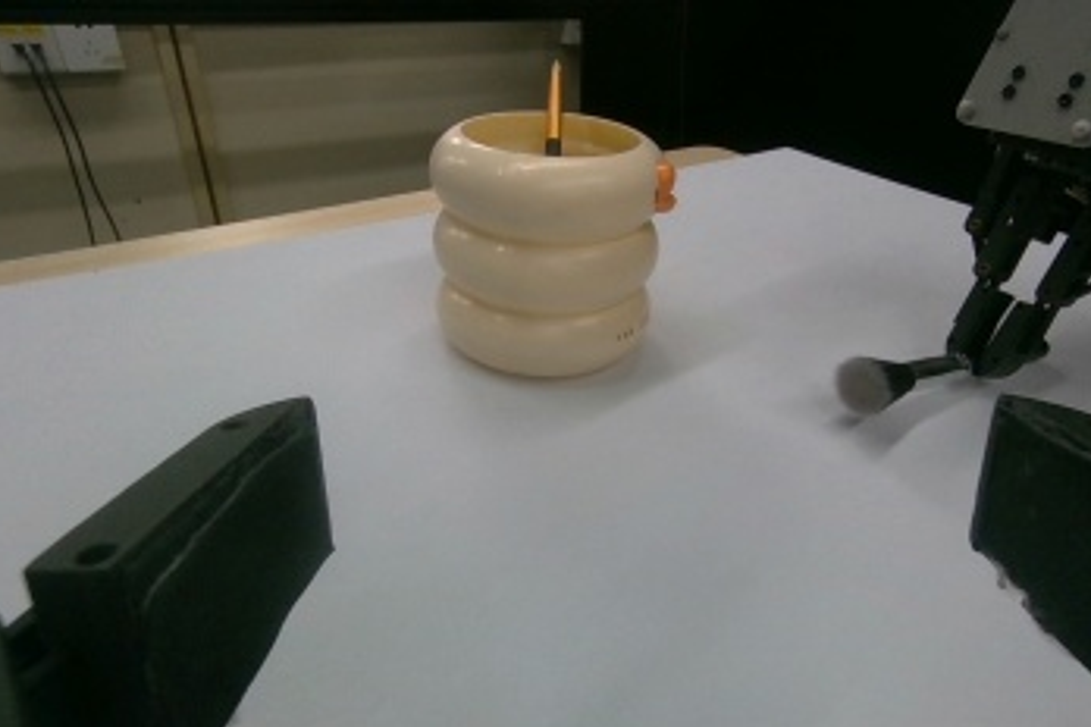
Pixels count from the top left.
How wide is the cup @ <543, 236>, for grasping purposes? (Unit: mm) Around 96 mm, I'd say.
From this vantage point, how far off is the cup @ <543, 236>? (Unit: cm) Somewhere near 26.8 cm.
